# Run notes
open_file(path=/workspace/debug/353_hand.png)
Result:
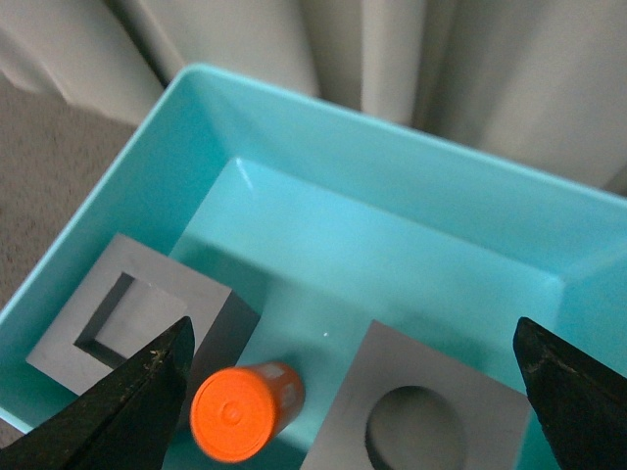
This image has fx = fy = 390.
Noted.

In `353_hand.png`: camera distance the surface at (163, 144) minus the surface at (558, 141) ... 0.07 m
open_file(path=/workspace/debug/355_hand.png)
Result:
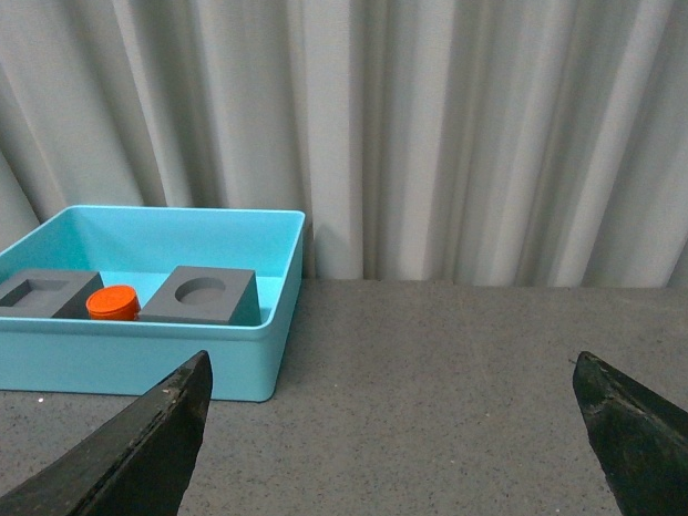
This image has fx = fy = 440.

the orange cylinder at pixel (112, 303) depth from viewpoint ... 0.43 m
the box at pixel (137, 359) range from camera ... 0.40 m
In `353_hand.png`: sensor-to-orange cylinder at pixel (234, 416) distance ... 0.20 m
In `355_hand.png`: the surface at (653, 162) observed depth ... 0.54 m
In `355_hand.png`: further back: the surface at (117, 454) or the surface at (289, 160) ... the surface at (289, 160)
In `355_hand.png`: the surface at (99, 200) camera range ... 0.59 m
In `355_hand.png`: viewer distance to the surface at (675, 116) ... 0.51 m
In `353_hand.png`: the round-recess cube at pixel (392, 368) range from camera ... 0.20 m
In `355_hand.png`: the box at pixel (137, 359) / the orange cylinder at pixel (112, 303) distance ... 0.07 m
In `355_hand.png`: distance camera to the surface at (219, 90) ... 0.51 m
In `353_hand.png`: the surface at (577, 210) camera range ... 0.22 m
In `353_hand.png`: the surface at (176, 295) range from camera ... 0.23 m
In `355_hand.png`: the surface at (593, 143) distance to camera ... 0.52 m
